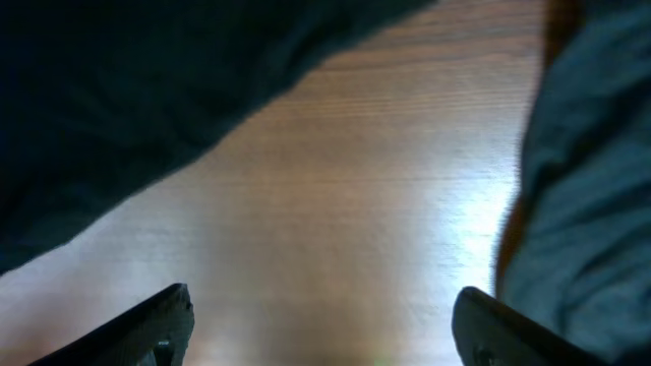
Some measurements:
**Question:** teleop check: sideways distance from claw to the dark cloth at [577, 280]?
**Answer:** Right by 17.2 centimetres

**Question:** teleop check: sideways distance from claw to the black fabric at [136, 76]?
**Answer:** Left by 11.9 centimetres

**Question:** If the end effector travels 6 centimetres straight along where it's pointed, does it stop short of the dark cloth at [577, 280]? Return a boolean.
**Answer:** True

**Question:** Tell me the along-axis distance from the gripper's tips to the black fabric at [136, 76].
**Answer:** Roughly 14.5 centimetres

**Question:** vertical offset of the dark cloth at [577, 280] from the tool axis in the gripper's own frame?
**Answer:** Down by 8.2 centimetres

